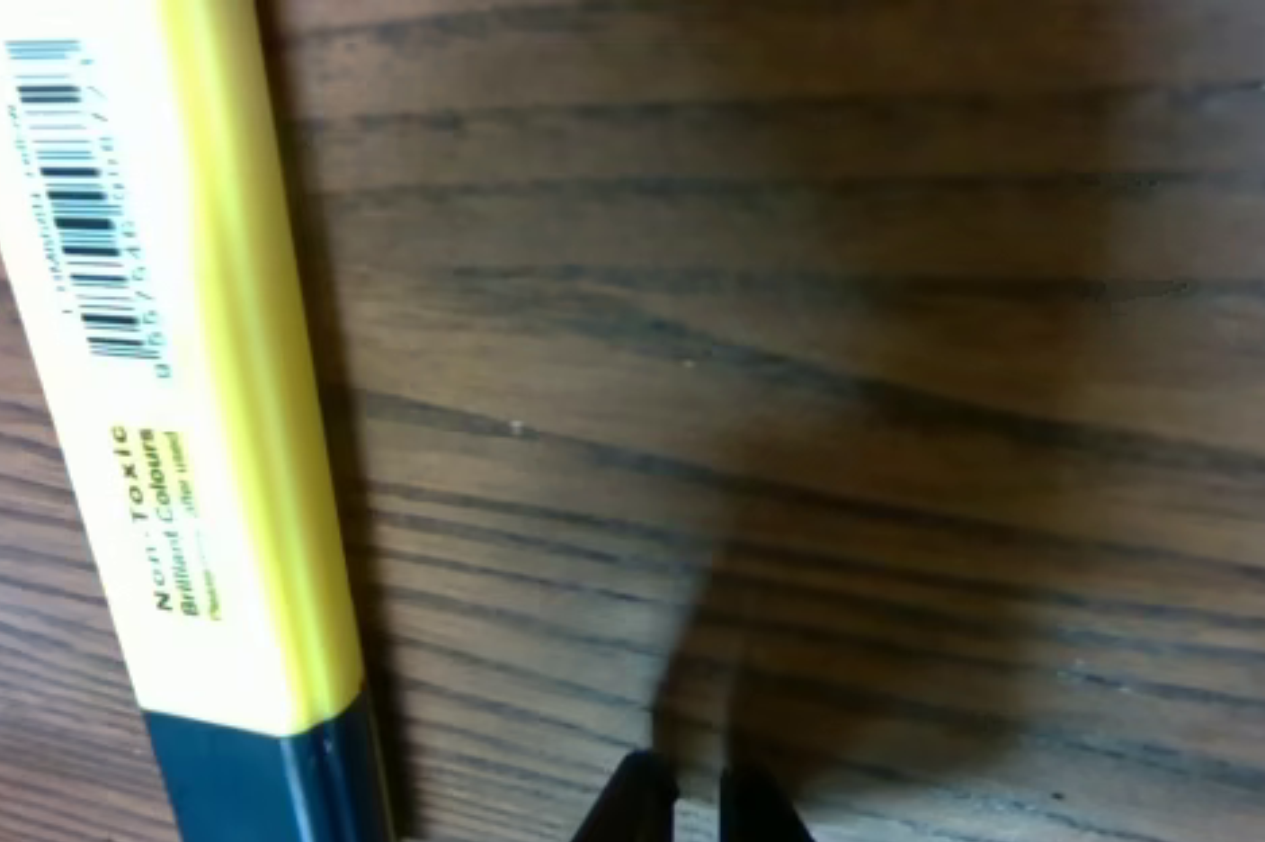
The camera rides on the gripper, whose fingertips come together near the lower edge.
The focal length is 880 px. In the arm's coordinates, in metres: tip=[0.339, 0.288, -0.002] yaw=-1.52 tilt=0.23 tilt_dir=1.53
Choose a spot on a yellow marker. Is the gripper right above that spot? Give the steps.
Yellow marker: pixel (109, 93)
Where the gripper would land: (711, 777)
Offset right in the image ≈ -0.050 m
Offset up in the image ≈ 0.071 m
Image right, in the arm's axes = (cos(yaw), sin(yaw)) = (cos(-1.52), sin(-1.52)) = (0.051, -0.999)
Image up, in the arm's axes = (-sin(yaw), cos(yaw)) = (0.999, 0.051)
Move = offset right × image right + offset up × image up = -0.050 × (0.051, -0.999) + 0.071 × (0.999, 0.051) = (0.068, 0.054) m
Target = tip + move = (0.339, 0.288) + (0.068, 0.054) = (0.407, 0.342) m
Distance to move = √(0.068² + 0.054²) = 0.087 m
Lined up (within 0.02 m)? 0.087 ≥ 0.02, so no
